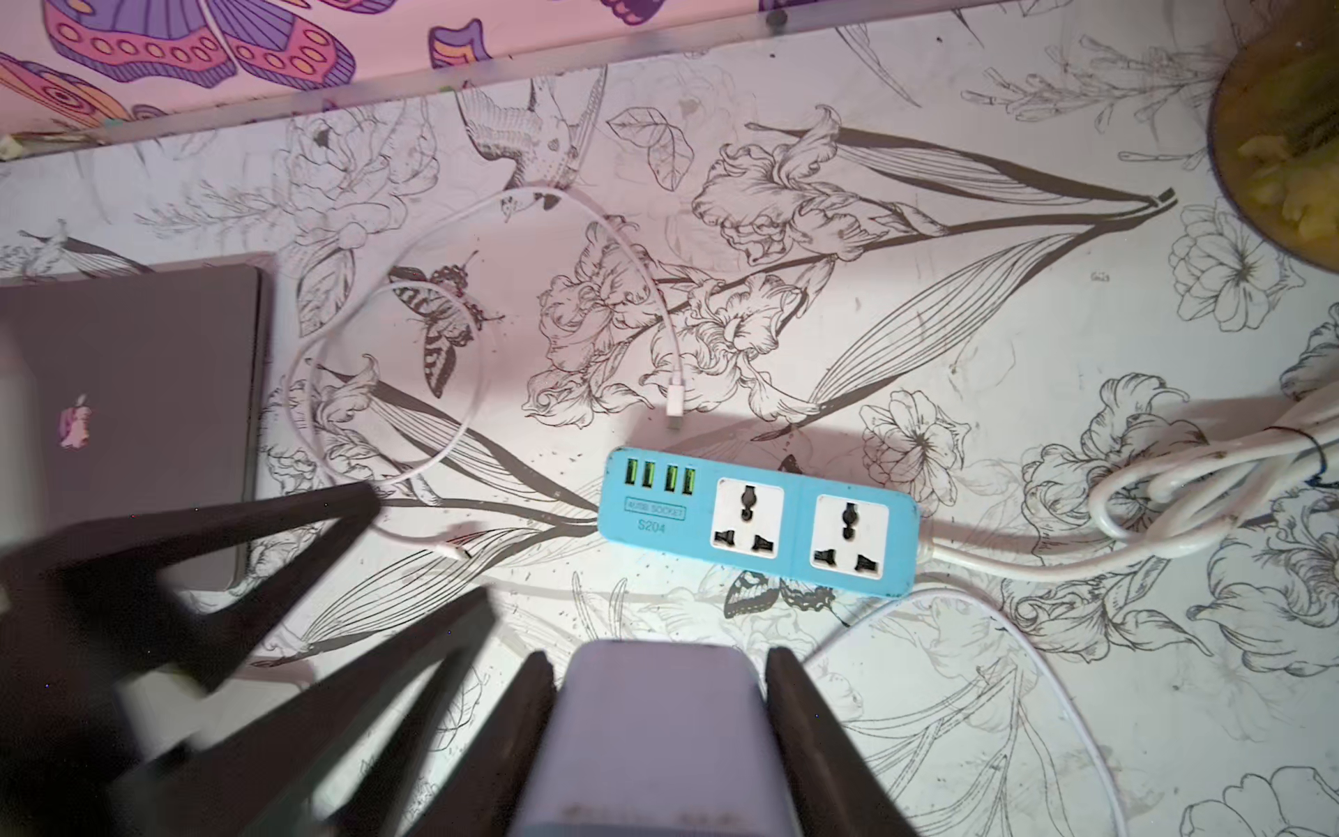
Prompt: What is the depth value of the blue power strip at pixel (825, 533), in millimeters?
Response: 233mm

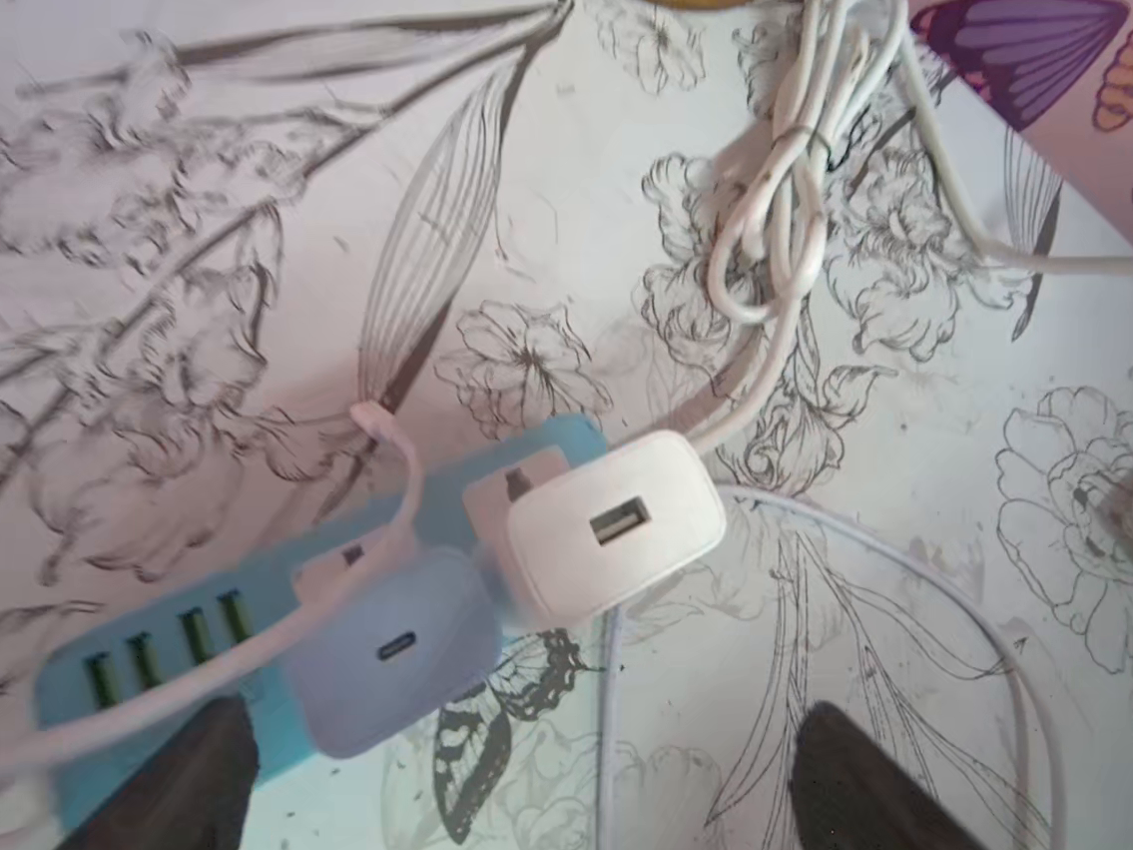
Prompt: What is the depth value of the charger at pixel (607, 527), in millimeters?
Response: 140mm

